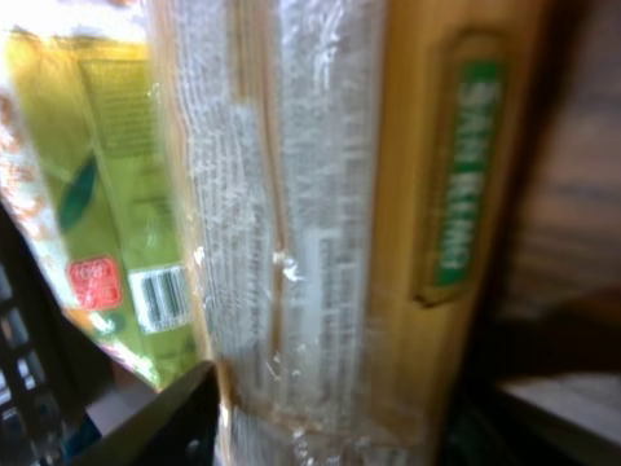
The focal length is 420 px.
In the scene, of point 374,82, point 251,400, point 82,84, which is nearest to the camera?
point 374,82

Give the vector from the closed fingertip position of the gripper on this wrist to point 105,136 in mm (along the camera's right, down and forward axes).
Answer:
(-58, -60, 19)

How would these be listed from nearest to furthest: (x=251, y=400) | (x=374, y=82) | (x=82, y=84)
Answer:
1. (x=374, y=82)
2. (x=251, y=400)
3. (x=82, y=84)

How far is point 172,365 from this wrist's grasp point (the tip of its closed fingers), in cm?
5.3

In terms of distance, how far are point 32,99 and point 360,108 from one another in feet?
0.313

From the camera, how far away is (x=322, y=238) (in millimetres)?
69

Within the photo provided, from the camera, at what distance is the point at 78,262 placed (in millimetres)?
121

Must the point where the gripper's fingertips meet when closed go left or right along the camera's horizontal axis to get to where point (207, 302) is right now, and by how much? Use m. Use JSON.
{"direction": "left", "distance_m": 0.025}

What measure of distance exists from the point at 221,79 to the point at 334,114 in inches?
0.94

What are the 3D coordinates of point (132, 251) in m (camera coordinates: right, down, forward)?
(-0.050, 0.005, 0.119)

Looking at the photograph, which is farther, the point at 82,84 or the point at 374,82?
the point at 82,84

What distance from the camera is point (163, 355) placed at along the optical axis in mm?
124

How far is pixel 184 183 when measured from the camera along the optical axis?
0.086 m

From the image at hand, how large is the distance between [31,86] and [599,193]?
0.130 metres

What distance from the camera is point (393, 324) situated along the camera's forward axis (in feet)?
0.233

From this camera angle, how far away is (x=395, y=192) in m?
0.064

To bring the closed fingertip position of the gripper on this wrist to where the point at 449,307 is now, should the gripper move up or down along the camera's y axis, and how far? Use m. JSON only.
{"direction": "up", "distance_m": 0.022}

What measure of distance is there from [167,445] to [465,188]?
6.2 cm

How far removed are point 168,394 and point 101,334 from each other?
63mm

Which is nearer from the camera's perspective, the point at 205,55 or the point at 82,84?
the point at 205,55

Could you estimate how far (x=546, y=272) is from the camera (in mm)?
72

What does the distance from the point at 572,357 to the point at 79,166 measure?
0.124 meters

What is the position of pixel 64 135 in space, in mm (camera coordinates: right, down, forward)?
(-65, -26, 113)

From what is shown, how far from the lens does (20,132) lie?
11.3cm

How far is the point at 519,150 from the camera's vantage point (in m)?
0.069

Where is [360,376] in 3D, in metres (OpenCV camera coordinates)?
(0.009, 0.026, 0.075)
